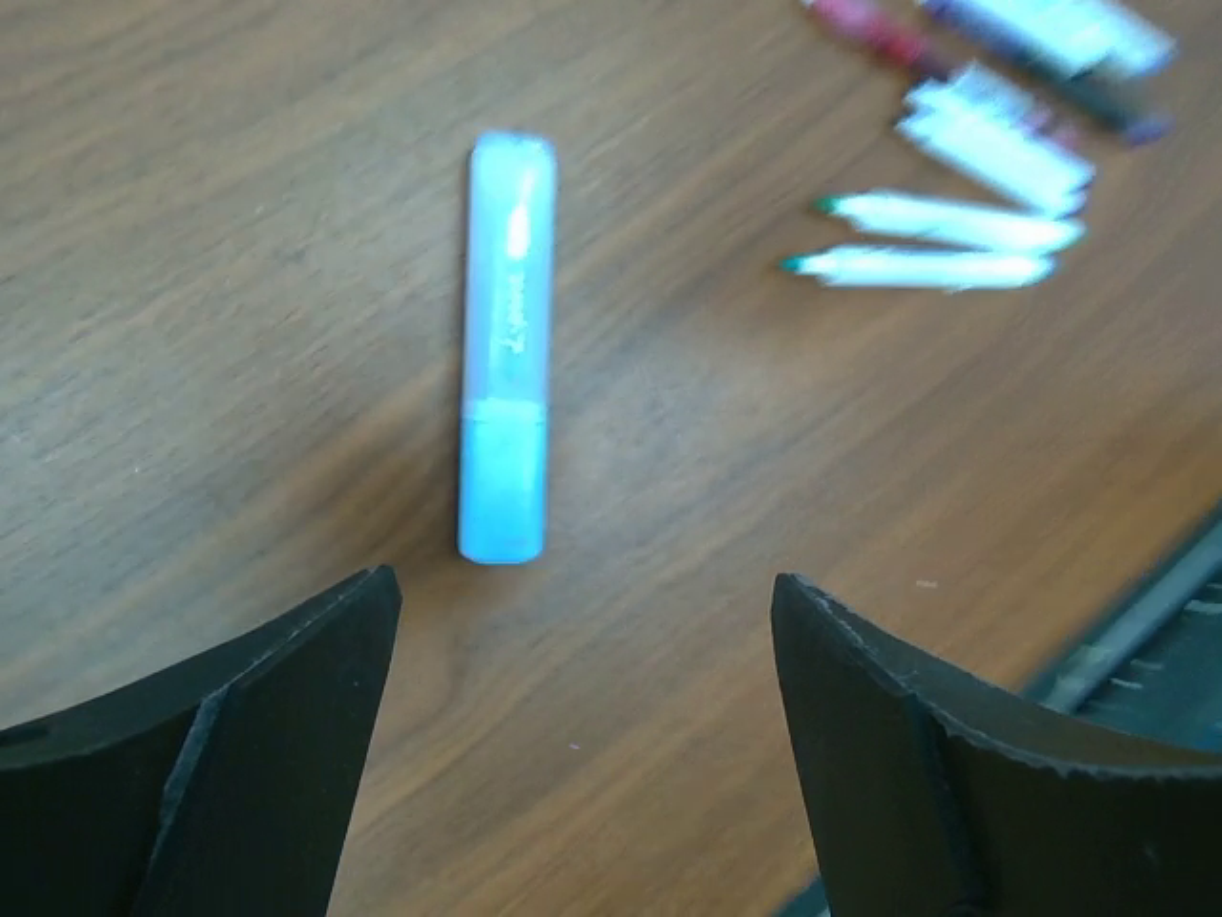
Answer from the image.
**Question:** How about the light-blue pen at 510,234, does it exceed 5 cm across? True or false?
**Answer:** false

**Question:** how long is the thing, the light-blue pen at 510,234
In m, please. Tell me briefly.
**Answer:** At its longest, the light-blue pen at 510,234 measures roughly 0.118 m.

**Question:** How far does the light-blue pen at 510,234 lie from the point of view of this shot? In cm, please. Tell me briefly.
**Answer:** The light-blue pen at 510,234 lies at roughly 20.1 cm from the camera.

